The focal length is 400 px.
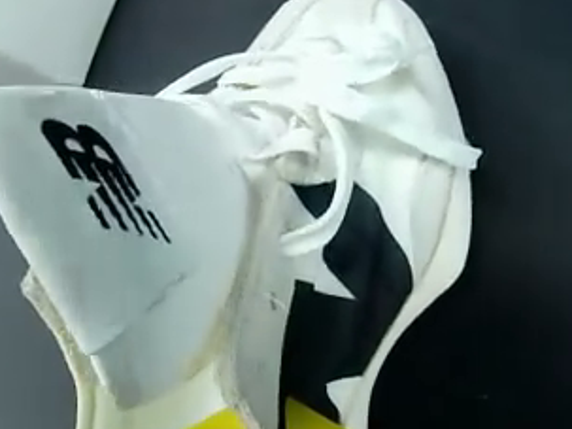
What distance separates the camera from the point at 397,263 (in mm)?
175

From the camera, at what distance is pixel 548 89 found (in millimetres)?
168

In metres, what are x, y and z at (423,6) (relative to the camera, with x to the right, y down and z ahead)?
(0.081, -0.123, 0.202)

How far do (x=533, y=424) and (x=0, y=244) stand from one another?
41.5 cm

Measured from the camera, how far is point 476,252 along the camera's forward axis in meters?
0.167

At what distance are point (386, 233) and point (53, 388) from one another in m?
0.257

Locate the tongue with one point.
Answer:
[136,216]

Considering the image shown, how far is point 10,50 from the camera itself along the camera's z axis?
0.715 ft

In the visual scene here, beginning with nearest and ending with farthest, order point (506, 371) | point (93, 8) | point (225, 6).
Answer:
point (506, 371)
point (225, 6)
point (93, 8)

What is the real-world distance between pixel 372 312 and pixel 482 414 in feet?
0.236

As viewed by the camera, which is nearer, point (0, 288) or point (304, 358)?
point (304, 358)

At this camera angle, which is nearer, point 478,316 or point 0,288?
point 478,316

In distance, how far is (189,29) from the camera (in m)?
0.262

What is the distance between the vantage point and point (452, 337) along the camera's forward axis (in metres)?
0.162

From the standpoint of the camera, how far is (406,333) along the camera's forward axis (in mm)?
169

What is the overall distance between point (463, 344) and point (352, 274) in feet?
0.201

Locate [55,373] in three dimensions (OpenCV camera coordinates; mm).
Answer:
(-170, 114, 243)

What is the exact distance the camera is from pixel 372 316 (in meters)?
0.174
